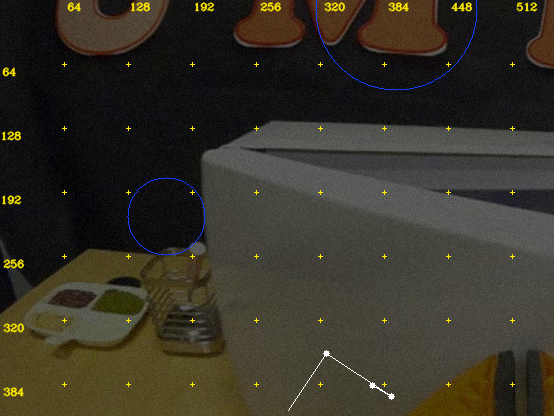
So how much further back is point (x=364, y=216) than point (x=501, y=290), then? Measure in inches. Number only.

1.5

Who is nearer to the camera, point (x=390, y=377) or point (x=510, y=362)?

point (x=510, y=362)

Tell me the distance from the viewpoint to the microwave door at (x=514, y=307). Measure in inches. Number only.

5.2

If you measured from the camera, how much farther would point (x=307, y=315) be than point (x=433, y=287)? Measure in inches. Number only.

2.6

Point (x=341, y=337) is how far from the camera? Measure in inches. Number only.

8.1

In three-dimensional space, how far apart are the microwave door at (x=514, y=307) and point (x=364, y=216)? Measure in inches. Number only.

2.6

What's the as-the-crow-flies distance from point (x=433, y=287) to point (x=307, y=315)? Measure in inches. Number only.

3.3

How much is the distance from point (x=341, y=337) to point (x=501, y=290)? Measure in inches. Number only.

3.6

